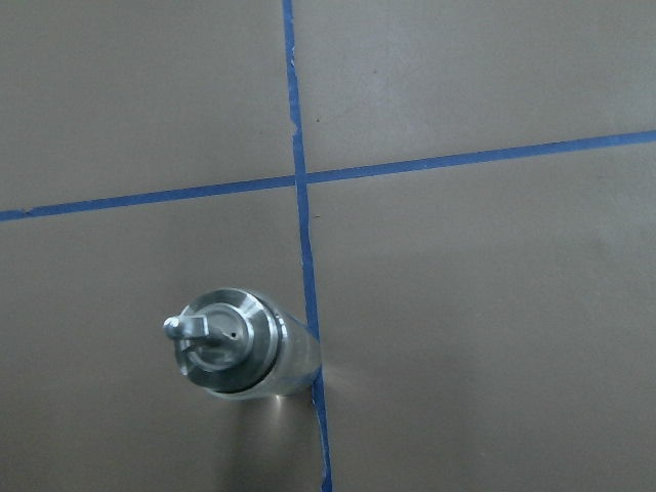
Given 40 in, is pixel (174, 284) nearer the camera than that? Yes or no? Yes.
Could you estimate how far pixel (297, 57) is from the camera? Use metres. 0.471 m.
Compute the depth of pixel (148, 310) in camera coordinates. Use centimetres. 41.7 cm.
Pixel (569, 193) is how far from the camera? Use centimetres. 41.5 cm.
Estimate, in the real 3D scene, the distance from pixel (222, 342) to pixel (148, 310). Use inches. 8.5 in.
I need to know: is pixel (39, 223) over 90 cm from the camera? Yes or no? No.
